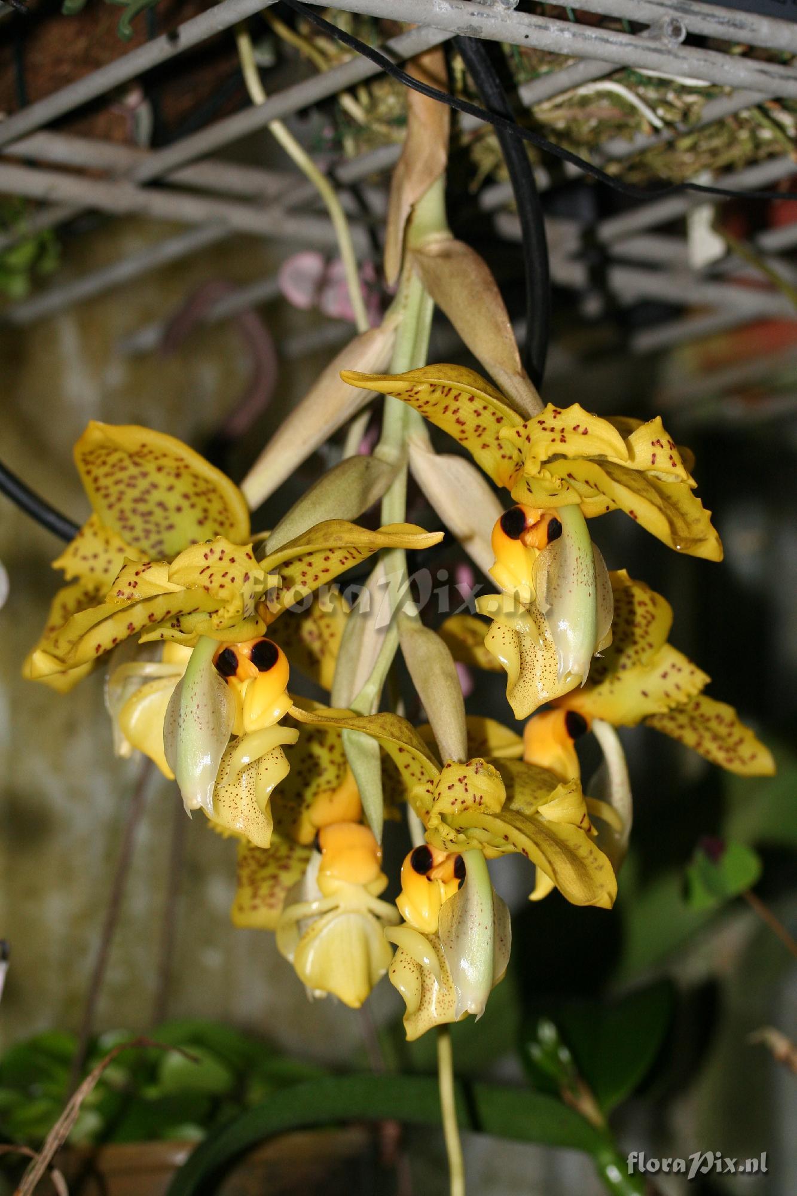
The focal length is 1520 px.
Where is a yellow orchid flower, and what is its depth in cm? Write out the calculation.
Pixel: (565, 454)
Endpoints: (346, 372), (719, 540)
Span in the image = √((719 - 346)² + (540 - 372)²) = 409 px
Physical span ≈ 10.6 cm
Depth = focal length · physical span / span in the image = 1520 · 10.6 / 409 = 39.4 cm
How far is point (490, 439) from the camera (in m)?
0.419
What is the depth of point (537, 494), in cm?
40.6
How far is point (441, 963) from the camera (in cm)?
40.4
